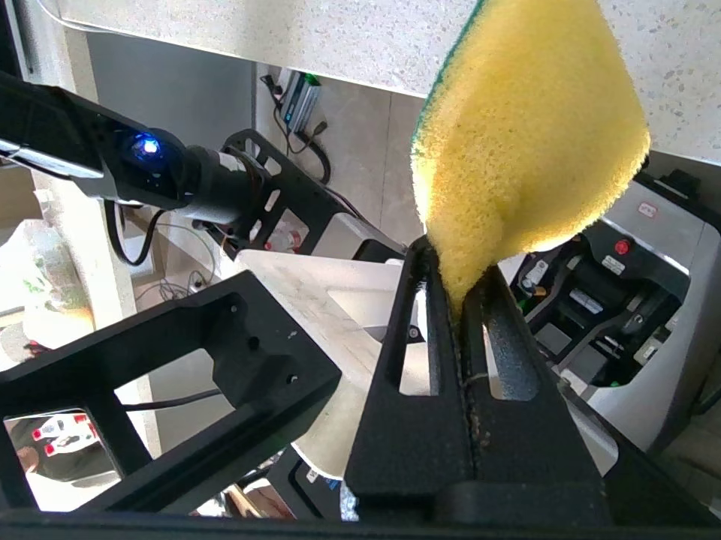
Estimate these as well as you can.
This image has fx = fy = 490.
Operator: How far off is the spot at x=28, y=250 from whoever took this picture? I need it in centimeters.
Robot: about 146.3 centimeters
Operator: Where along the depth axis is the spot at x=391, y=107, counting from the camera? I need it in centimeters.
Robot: about 154.7 centimeters
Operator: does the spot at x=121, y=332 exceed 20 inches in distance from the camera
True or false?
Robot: false
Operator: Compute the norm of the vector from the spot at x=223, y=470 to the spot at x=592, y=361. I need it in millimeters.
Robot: about 1072 millimeters
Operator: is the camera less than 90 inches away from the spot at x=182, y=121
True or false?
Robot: true
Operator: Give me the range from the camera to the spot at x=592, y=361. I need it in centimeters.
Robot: about 109.1 centimeters
